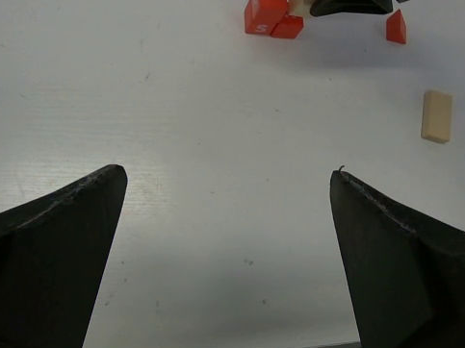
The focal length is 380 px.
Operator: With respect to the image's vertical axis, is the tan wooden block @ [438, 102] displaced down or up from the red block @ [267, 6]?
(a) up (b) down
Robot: (b)
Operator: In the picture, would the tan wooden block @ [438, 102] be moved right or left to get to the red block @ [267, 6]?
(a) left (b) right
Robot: (a)
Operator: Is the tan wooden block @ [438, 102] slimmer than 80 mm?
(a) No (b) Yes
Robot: (b)
